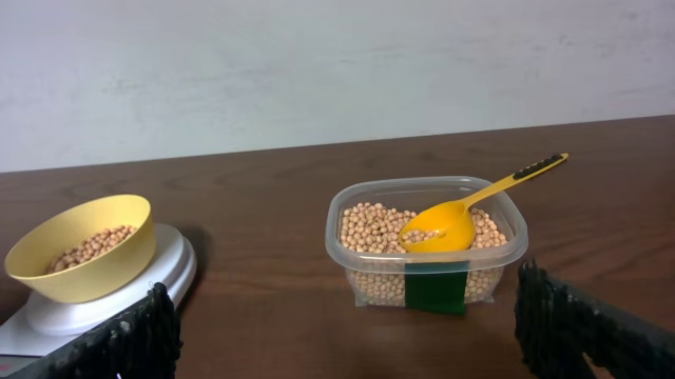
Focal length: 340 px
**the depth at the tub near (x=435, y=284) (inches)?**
approx. 10.4 inches

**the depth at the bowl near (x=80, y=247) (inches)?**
approx. 13.5 inches

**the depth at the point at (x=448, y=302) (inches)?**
approx. 11.1 inches

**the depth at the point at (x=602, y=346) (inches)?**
approx. 2.6 inches

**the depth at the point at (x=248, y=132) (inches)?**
approx. 25.0 inches

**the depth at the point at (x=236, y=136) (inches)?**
approx. 25.3 inches

